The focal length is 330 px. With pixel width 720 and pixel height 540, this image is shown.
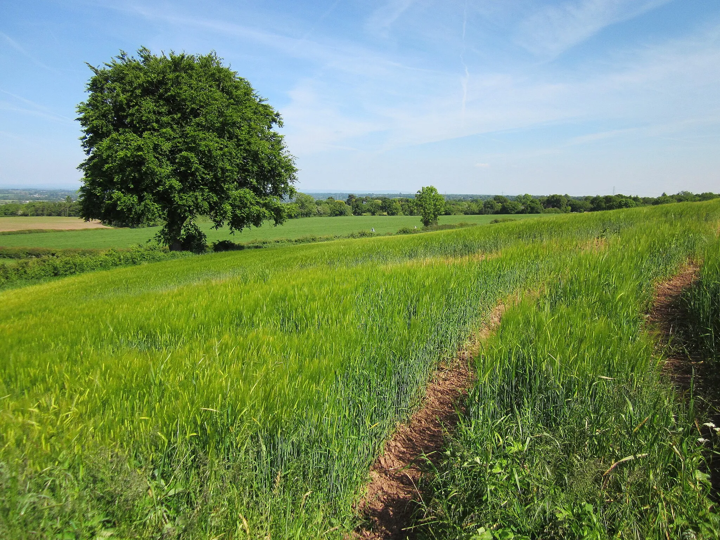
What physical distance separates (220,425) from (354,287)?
3.76 meters

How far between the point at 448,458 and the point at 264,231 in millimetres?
59901

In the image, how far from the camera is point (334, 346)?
326 cm

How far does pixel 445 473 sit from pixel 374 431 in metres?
0.75

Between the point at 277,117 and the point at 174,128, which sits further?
the point at 277,117

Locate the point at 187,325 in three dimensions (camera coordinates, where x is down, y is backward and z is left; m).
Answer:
(0.73, -4.43, 2.29)

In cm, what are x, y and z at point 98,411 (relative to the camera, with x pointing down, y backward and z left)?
(96, -227, 178)

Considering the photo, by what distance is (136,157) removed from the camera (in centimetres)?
2036

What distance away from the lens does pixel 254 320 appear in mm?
4578

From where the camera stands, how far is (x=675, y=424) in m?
2.19

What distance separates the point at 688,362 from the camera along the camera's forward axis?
342cm

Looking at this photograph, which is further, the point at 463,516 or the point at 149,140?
the point at 149,140

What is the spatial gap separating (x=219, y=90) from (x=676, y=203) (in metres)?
32.1

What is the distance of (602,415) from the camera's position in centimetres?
237

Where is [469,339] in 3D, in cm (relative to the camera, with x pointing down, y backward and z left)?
(97, -466, -153)

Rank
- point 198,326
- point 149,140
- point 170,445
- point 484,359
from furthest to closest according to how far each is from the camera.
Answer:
1. point 149,140
2. point 198,326
3. point 484,359
4. point 170,445

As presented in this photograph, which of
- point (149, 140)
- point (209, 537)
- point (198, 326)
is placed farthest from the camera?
point (149, 140)

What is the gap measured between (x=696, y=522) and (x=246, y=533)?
2338 mm

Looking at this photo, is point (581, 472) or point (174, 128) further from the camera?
point (174, 128)

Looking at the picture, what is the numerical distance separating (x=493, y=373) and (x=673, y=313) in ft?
11.3

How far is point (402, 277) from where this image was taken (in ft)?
20.0

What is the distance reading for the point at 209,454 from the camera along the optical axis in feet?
6.81

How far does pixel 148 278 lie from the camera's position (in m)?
13.0
